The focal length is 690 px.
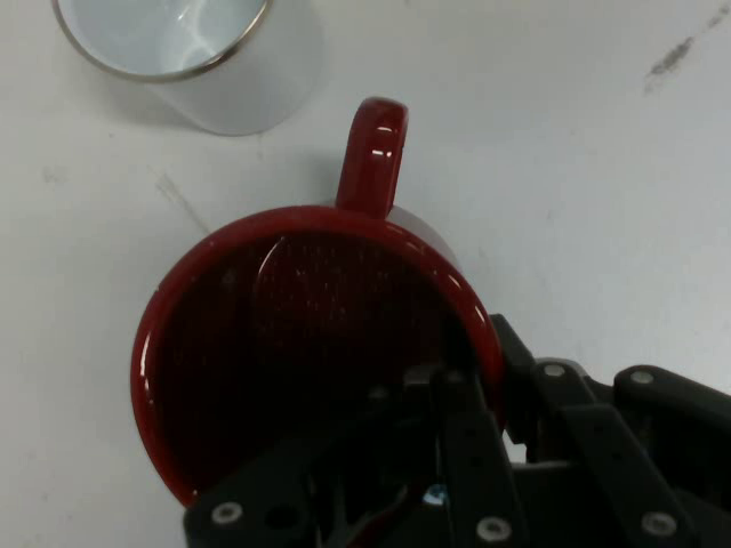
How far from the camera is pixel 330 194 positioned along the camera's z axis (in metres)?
0.293

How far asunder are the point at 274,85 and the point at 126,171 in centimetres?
8.8

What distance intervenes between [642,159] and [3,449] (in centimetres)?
29.5

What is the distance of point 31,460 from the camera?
30.3 centimetres

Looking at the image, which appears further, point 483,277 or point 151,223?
point 151,223

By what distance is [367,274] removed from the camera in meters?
0.225

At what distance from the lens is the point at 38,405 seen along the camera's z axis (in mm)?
305

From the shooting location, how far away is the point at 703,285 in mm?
264

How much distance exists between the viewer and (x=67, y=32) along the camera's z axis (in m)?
0.242

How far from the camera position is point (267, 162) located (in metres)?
0.299

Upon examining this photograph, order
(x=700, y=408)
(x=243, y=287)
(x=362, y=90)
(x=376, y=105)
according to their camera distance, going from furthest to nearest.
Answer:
(x=362, y=90), (x=243, y=287), (x=376, y=105), (x=700, y=408)

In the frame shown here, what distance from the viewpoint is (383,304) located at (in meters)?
0.228

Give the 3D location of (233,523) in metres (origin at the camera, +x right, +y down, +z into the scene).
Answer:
(-0.021, 0.039, 0.109)

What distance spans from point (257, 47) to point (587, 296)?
15.4cm

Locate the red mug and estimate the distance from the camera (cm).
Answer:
(287, 331), 23.5 cm

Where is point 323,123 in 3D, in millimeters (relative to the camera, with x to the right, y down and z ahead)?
(-18, -64, 296)

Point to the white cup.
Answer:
(194, 58)

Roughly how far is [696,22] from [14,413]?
0.329 meters

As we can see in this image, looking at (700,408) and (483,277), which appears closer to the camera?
(700,408)
